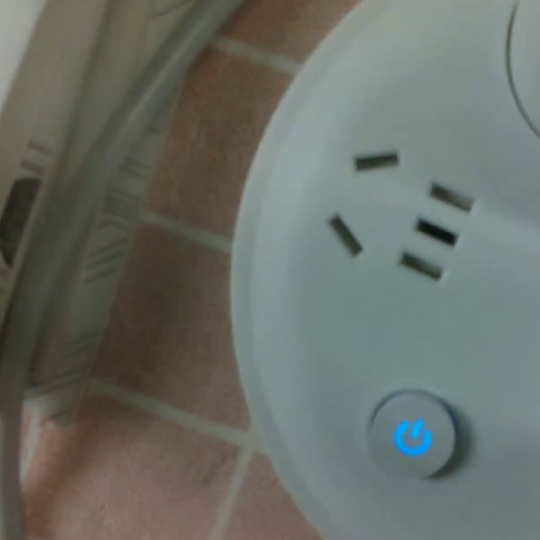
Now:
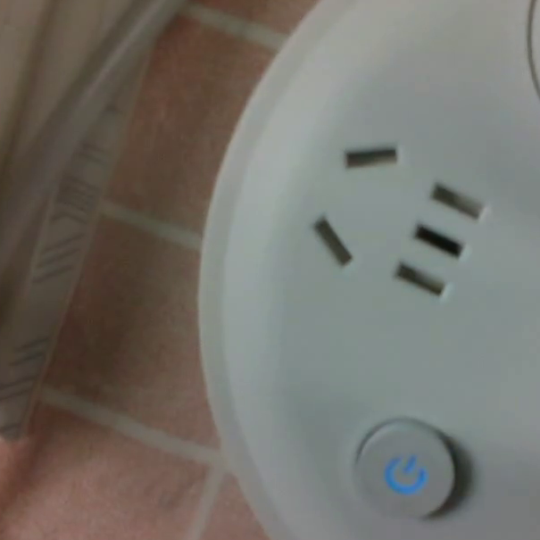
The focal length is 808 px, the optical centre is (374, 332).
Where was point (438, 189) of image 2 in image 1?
[435, 188]
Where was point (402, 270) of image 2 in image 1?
[406, 258]
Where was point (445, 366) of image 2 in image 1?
[445, 342]
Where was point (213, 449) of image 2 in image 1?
[243, 430]
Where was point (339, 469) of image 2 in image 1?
[354, 435]
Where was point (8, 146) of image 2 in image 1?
[62, 164]
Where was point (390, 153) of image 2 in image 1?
[393, 158]
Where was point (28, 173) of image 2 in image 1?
[79, 187]
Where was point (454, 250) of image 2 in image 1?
[450, 240]
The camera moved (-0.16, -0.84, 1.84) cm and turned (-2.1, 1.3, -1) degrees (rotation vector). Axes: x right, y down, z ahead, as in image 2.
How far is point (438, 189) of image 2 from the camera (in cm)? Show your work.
Match in image 1: (435, 188)
Lens distortion: small
Corrected for the turn = (435, 188) rotated by (2.1, -1.3, 1) degrees = (420, 158)
Parallax in y = 158 - 189 = -31 px
Pixels from centre = 158 - 332 = -174 px
Depth = (focal length * move down - pixels from centre * move ahead) / parallax = (808 * (-0.84) - (-174) * 1.84) / (-31) = (-678.72 - (-320.16)) / (-31) = -358.56 / (-31) = 11.6 cm
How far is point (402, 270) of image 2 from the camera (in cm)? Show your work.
Match in image 1: (406, 258)
Lens distortion: small
Corrected for the turn = (406, 258) rotated by (2.1, -1.3, 1) degrees = (389, 228)
Parallax in y = 228 - 270 = -42 px
Pixels from centre = 228 - 332 = -104 px
Depth = (focal length * move down - pixels from centre * move ahead) / parallax = (808 * (-0.84) - (-104) * 1.84) / (-42) = (-678.72 - (-191.36)) / (-42) = -487.36 / (-42) = 11.6 cm
